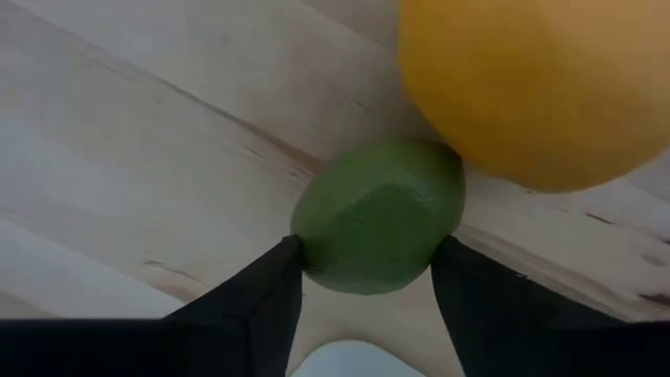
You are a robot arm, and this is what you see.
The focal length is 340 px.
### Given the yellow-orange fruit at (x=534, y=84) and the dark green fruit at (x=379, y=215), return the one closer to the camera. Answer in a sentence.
The nearer one is the yellow-orange fruit.

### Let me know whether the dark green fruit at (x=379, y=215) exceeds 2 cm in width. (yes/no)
yes

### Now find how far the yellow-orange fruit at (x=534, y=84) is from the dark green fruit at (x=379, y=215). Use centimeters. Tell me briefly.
Approximately 4.8 cm.

